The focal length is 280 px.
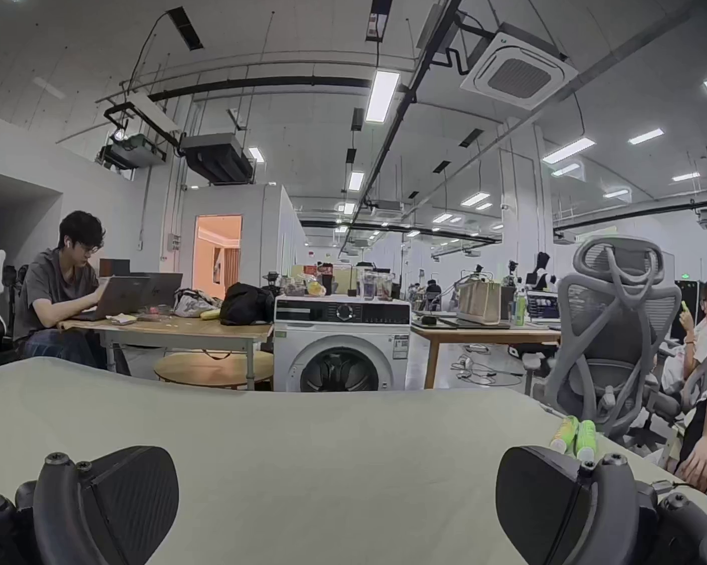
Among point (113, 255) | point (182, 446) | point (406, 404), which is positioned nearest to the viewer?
point (182, 446)

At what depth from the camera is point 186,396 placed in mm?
700

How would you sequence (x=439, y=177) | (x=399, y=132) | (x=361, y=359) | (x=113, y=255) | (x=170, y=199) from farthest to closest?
1. (x=439, y=177)
2. (x=399, y=132)
3. (x=170, y=199)
4. (x=113, y=255)
5. (x=361, y=359)

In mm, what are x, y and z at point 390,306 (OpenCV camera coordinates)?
(157, 99, 1210)

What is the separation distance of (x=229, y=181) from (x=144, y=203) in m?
1.93

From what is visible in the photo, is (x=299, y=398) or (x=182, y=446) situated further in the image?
(x=299, y=398)

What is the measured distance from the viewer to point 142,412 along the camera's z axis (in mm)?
535

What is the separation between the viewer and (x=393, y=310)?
1.21 meters

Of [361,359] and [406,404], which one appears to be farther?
[361,359]

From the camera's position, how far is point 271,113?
5904mm

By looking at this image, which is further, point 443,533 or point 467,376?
point 467,376

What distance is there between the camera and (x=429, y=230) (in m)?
8.02

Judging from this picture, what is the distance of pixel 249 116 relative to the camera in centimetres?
584.5

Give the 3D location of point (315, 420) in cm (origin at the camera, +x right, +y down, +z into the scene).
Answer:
(-9.4, 34.4, 65.2)

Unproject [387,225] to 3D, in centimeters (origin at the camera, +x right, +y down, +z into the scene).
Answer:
(99.1, -164.8, 816.1)

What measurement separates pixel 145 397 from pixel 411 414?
30.38 inches

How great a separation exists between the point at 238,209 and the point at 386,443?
620.3cm

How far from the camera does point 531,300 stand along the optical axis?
1.54 meters

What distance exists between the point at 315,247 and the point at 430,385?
6993 mm

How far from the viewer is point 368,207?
8.15 metres

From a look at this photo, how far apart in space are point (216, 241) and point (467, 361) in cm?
585.2

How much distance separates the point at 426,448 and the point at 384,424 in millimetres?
143

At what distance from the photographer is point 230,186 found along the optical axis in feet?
19.08
